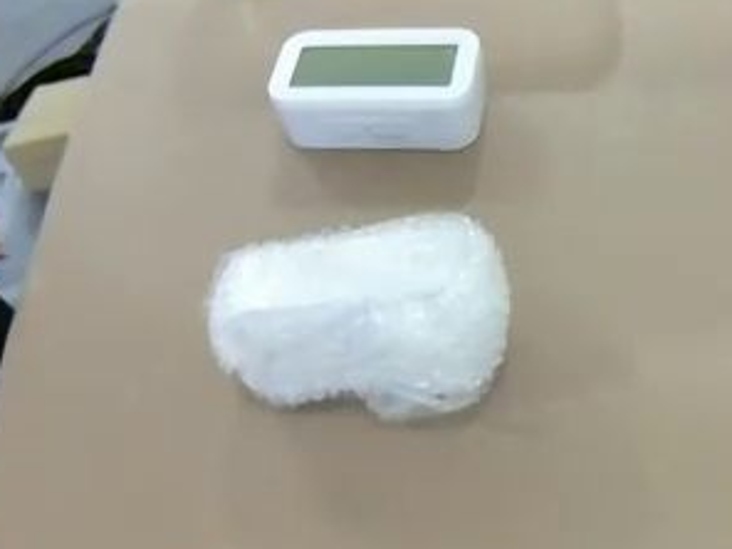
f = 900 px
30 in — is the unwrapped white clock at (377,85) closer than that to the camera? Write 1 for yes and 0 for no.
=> 1
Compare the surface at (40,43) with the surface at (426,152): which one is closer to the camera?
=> the surface at (426,152)
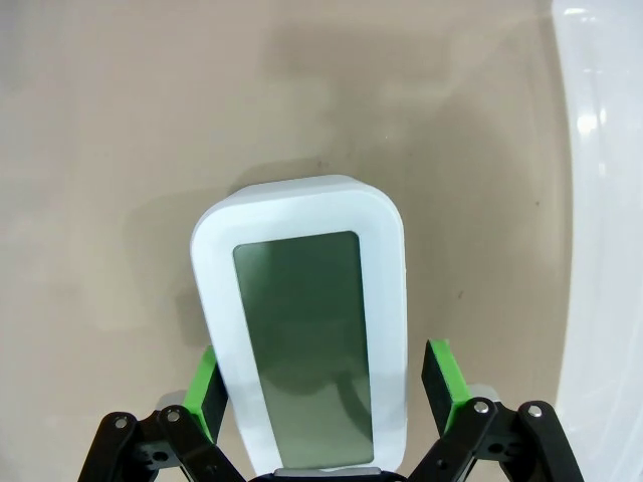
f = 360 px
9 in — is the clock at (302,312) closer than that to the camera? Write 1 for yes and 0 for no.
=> 1
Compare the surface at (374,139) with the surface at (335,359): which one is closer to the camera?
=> the surface at (335,359)
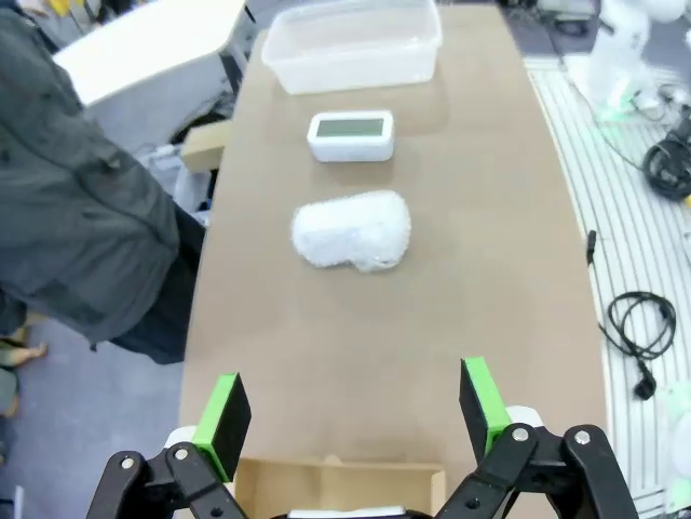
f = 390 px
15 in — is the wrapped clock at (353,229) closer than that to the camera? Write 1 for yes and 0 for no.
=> 0
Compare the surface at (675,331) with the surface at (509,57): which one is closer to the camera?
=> the surface at (675,331)
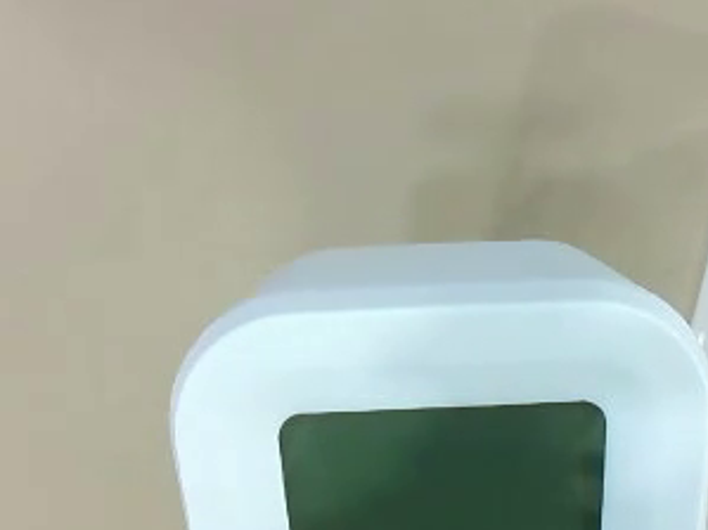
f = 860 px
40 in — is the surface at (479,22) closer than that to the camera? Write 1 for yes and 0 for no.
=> 1
